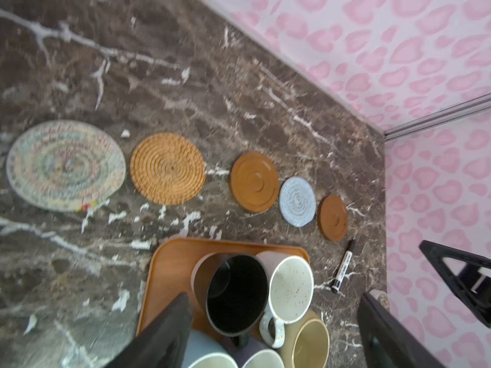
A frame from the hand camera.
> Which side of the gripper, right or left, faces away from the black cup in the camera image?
right
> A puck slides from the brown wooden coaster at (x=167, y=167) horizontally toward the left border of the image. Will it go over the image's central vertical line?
no
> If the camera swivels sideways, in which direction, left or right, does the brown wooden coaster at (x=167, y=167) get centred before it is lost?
left
